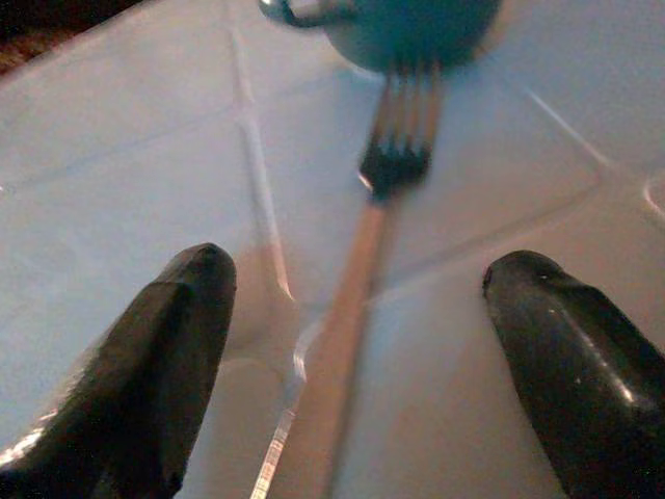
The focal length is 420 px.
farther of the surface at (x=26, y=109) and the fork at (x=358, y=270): the surface at (x=26, y=109)
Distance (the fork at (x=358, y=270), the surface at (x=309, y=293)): 1.5 cm
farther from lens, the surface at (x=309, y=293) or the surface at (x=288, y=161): the surface at (x=288, y=161)
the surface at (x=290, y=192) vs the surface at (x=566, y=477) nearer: the surface at (x=566, y=477)
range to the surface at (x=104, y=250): 13.3 cm
